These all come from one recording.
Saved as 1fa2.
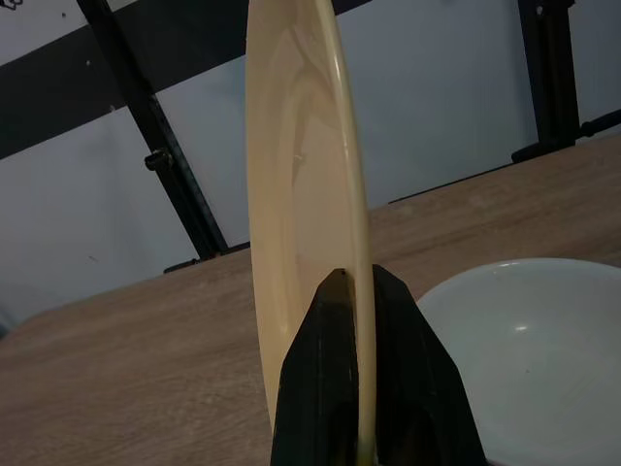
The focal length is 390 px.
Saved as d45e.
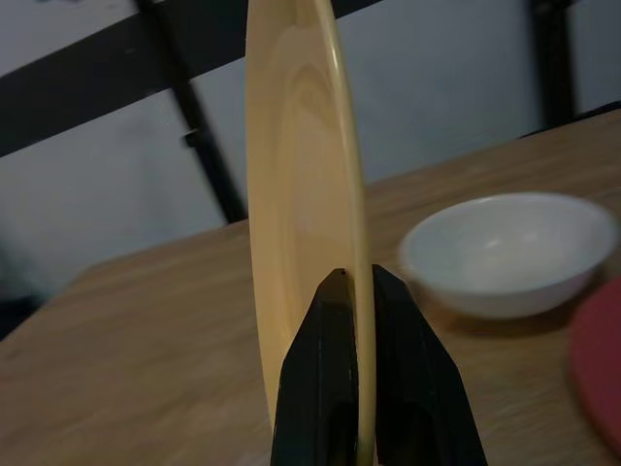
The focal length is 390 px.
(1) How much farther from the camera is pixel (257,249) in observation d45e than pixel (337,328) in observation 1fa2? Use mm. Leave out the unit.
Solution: 149
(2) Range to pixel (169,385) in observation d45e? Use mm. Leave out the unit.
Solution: 333
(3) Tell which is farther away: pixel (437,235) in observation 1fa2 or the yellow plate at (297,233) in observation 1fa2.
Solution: pixel (437,235) in observation 1fa2
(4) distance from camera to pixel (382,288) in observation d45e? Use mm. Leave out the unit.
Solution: 86
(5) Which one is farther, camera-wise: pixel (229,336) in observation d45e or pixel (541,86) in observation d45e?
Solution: pixel (541,86) in observation d45e
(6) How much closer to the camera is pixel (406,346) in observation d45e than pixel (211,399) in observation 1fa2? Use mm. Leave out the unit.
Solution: 238
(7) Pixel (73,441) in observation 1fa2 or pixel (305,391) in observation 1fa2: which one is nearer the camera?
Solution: pixel (305,391) in observation 1fa2
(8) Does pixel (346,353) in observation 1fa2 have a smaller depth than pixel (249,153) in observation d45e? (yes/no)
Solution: Yes
